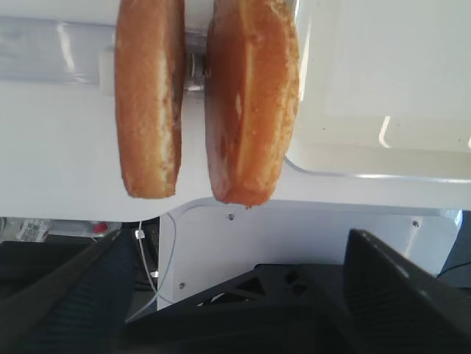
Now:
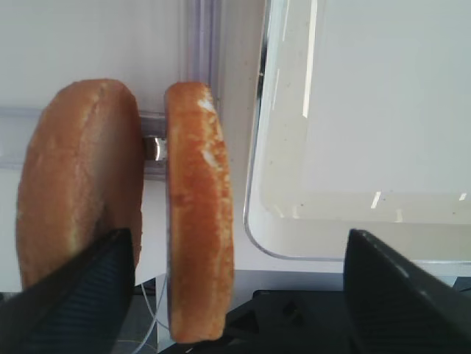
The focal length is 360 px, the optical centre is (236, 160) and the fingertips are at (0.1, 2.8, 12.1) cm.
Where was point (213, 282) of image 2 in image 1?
[280, 112]
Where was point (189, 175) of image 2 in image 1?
[260, 20]
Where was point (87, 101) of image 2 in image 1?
out of view
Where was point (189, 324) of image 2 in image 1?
[254, 161]
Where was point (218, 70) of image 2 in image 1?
out of view
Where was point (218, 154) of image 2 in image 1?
[282, 8]
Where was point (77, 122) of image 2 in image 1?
out of view
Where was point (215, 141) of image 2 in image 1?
[277, 3]
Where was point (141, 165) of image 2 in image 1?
[182, 80]
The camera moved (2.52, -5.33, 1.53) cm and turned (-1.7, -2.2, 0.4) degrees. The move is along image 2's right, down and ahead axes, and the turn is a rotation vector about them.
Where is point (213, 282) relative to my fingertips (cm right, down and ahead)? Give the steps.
Same point in image 1: (280, 112)
Lens distortion: small
With the camera's turn undone = (280, 112) rotated by (1.7, 2.2, -0.4) degrees = (294, 100)
Shift in y = 100 - 282 = -182 px
Pixels from centre = 100 - 160 = -60 px
Depth = (focal length * move down - pixels from centre * move ahead) / shift = (360 * (-5.33) - (-60) * 1.53) / (-182) = (-1918.8 - (-91.8)) / (-182) = -1827 / (-182) = 10.0 cm
Right of the camera = (x - centre x) * depth / focal length = (213 - 236) * 10.0 / 360 = -0.6 cm
Down from the camera = (y - centre y) * depth / focal length = (282 - 160) * 10.0 / 360 = 3.4 cm
Offset = (right, down, depth) - fingertips = (-0.6, 3.4, 10.0) - (0.1, 2.8, 12.1) = (-0.7, 0.6, -2.1) cm
Would closing now pinch that exact spot? yes
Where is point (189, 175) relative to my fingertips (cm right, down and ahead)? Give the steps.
Same point in image 1: (260, 20)
Lens distortion: small
With the camera's turn undone = (260, 20) rotated by (1.7, 2.2, -0.4) degrees = (273, 7)
Shift in y = 7 - 175 = -168 px
Pixels from centre = 7 - 160 = -153 px
Depth = (focal length * move down - pixels from centre * move ahead) / shift = (360 * (-5.33) - (-153) * 1.53) / (-168) = (-1918.8 - (-234.09)) / (-168) = -1684.71 / (-168) = 10.0 cm
Right of the camera = (x - centre x) * depth / focal length = (189 - 236) * 10.0 / 360 = -1.3 cm
Down from the camera = (y - centre y) * depth / focal length = (175 - 160) * 10.0 / 360 = 0.4 cm
Offset = (right, down, depth) - fingertips = (-1.3, 0.4, 10.0) - (0.1, 2.8, 12.1) = (-1.4, -2.4, -2.1) cm
Would closing now pinch that exact spot? no
